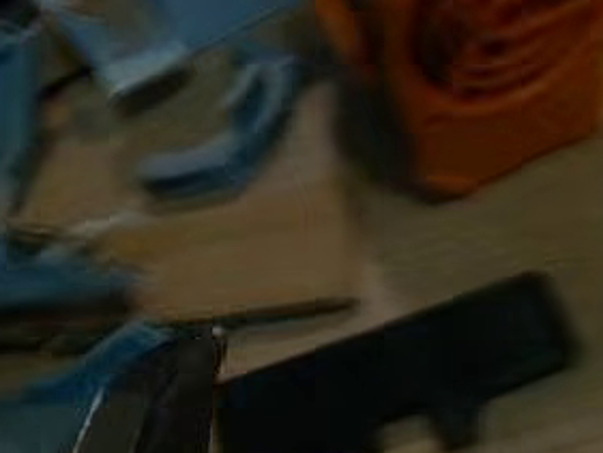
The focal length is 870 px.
Question: please estimate depth for the surface at (393, 280)
Answer: 21.0 cm

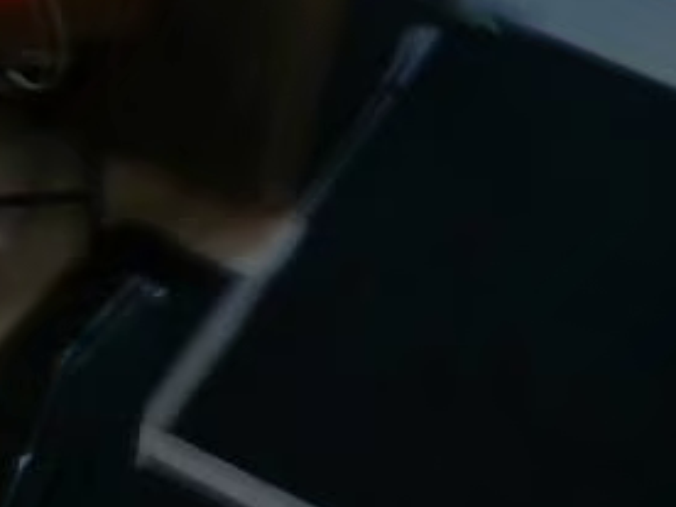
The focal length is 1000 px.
Question: please estimate depth for the surface at (258, 339)
Answer: 118.6 cm

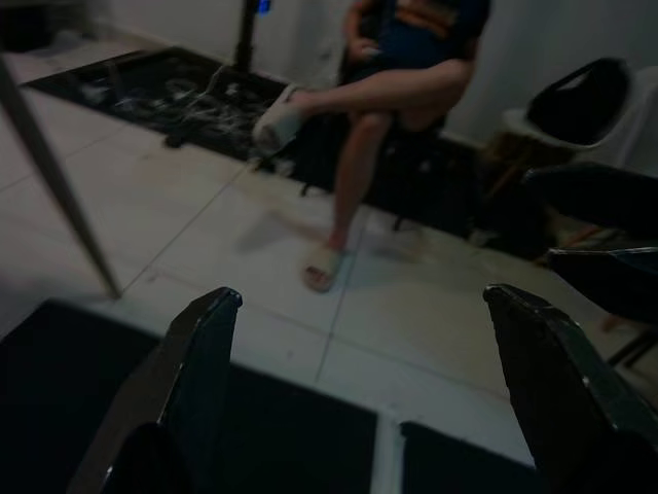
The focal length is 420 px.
Question: please estimate depth for the surface at (417, 455)
Answer: 89.9 cm

